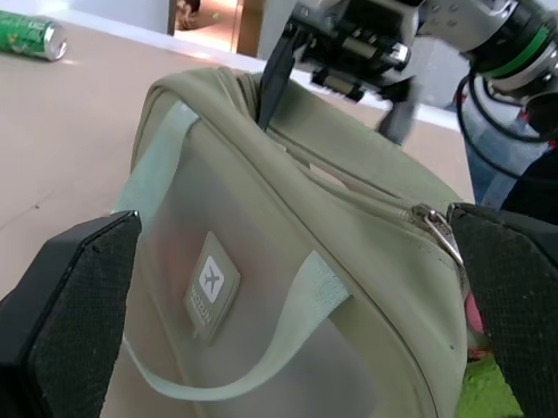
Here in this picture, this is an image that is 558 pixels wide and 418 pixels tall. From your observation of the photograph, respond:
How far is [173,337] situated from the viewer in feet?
0.82

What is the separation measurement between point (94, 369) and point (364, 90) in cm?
28.1

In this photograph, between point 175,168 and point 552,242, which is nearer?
point 552,242

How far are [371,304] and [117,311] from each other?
3.52 inches

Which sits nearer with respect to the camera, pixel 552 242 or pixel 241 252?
pixel 552 242

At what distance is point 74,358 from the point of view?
66 mm

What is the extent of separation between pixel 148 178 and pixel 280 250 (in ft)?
0.30

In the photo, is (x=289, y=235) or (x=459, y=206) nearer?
(x=459, y=206)

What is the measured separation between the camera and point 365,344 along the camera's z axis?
14.9 centimetres

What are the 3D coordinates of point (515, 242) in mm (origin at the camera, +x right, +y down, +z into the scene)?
(42, 6, 81)

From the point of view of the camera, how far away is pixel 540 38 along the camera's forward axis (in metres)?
0.33

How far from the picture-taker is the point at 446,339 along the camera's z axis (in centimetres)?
15.4

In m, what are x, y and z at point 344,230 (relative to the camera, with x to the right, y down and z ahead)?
(0.024, 0.008, 0.168)

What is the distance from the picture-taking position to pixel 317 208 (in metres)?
0.17

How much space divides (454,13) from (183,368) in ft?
0.97

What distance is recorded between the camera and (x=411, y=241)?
19.1cm

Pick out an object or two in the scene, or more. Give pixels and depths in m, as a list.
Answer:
- pouch (369,302): 0.150 m

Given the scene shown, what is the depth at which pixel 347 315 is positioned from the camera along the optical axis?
0.15m
